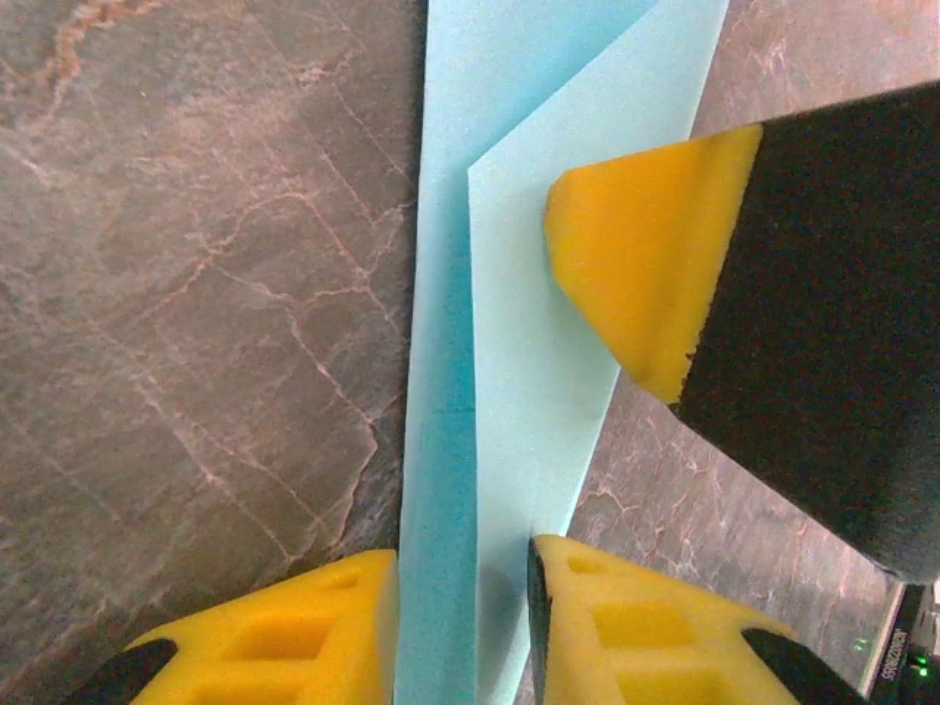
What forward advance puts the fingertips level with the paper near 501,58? About 4.9 centimetres.
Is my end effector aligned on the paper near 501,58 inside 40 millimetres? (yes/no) No.
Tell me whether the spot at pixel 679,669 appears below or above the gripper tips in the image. Below.
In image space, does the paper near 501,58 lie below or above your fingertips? Above.
